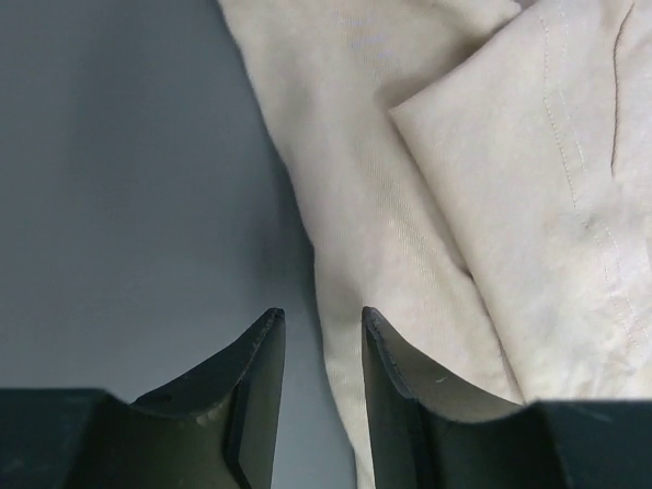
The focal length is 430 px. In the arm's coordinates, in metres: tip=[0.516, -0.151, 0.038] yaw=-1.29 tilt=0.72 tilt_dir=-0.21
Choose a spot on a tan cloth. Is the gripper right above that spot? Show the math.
Tan cloth: pixel (472, 159)
Where the gripper would land: (306, 304)
Offset right in the picture ≈ 0.057 m
Offset up in the picture ≈ 0.053 m
Picture right, in the arm's axes = (cos(yaw), sin(yaw)) = (cos(-1.29), sin(-1.29)) = (0.277, -0.961)
Picture up, in the arm's axes = (-sin(yaw), cos(yaw)) = (0.961, 0.277)
Move = offset right × picture right + offset up × picture up = 0.057 × (0.277, -0.961) + 0.053 × (0.961, 0.277) = (0.067, -0.040) m
Target = tip + move = (0.516, -0.151) + (0.067, -0.040) = (0.583, -0.191) m
Distance to move = √(0.067² + (-0.040)²) = 0.078 m
Lined up (within 0.02 m)? 0.078 ≥ 0.02, so no
